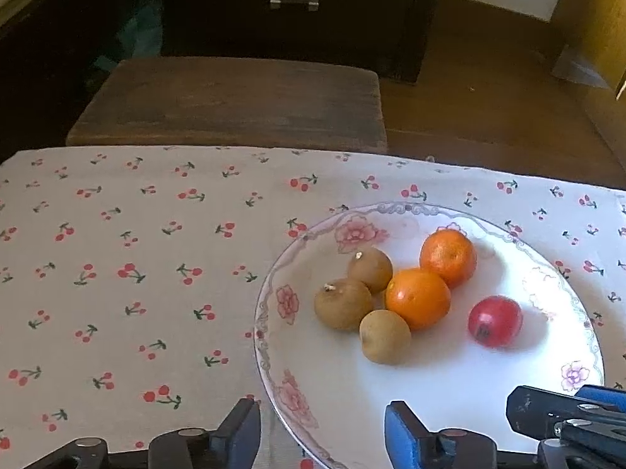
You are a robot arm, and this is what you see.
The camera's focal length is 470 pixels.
<question>Looking at this photo, is the orange at pixel [416, 293] or the dark wooden stool at pixel [167, 99] farther from where the picture was taken?</question>
<answer>the dark wooden stool</answer>
<question>Let's figure out how wide the orange at pixel [416, 293] is.</question>
<answer>about 3.4 centimeters</answer>
<question>I'd like the distance from the camera to the white floral plate at pixel [328, 395].</question>
<answer>about 22.8 centimeters</answer>
<question>Guess how far the cherry-print cloth at pixel [86, 301] is from the lens.</question>
<answer>about 25.4 centimeters</answer>
